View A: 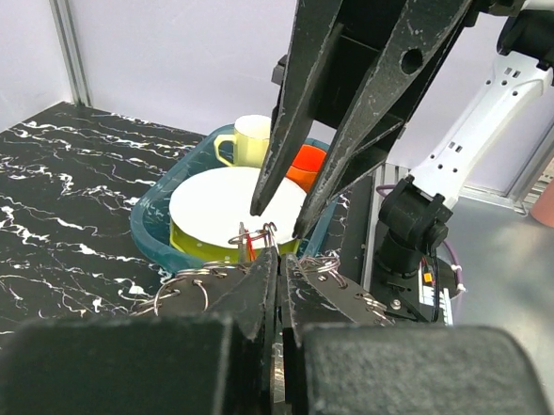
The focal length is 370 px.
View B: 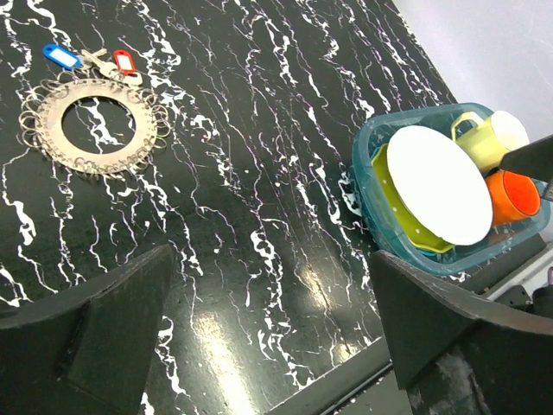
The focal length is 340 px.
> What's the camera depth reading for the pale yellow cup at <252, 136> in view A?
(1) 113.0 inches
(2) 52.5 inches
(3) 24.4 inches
(3)
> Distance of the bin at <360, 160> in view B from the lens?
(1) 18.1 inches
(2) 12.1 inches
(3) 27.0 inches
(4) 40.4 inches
(1)
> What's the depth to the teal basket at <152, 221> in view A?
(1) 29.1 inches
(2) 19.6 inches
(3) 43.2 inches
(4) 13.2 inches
(2)
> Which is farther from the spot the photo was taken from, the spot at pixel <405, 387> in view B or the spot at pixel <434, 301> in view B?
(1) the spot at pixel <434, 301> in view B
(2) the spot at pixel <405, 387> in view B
(2)
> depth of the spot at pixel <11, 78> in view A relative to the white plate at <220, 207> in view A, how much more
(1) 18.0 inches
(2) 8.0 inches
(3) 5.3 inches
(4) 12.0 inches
(2)
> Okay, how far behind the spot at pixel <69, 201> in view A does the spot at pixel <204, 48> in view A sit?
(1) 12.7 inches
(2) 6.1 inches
(2)
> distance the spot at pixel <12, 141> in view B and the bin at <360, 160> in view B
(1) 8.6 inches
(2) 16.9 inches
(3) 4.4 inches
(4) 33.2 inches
(2)
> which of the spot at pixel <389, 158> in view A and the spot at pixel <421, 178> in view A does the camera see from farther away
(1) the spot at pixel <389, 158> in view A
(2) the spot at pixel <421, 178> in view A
(1)
